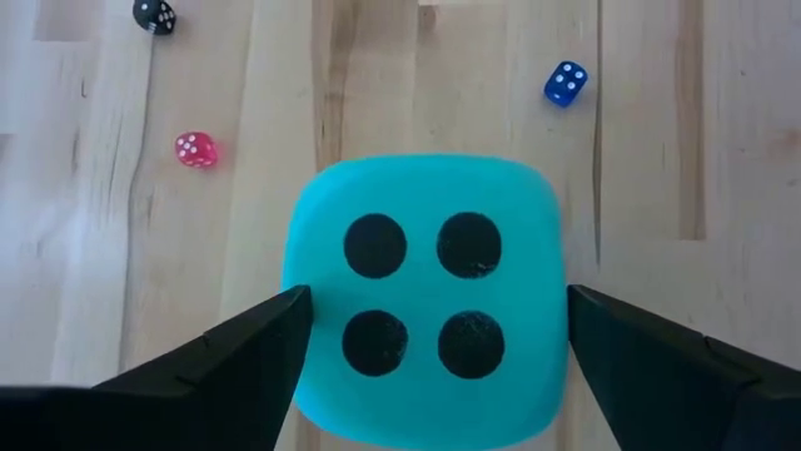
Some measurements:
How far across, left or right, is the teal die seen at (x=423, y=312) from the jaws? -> For the teal die seen at (x=423, y=312): 0.5 cm left.
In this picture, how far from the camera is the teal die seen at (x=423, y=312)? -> Approximately 10.6 cm.
